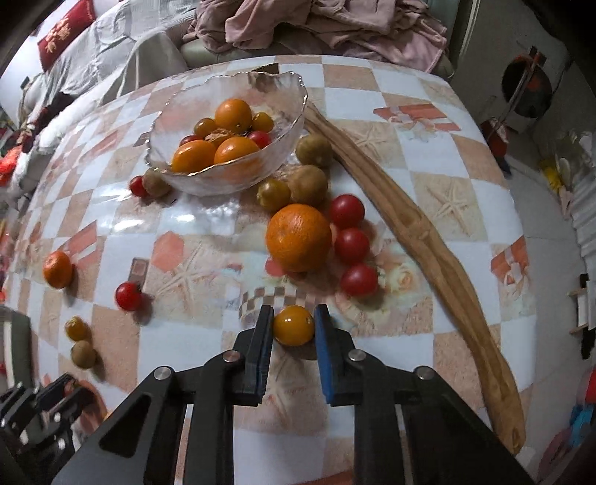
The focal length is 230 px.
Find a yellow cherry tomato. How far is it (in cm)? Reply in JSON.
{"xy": [293, 325], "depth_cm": 10.6}
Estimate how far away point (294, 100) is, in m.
0.15
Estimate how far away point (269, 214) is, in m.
0.15
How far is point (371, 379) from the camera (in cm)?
6.1
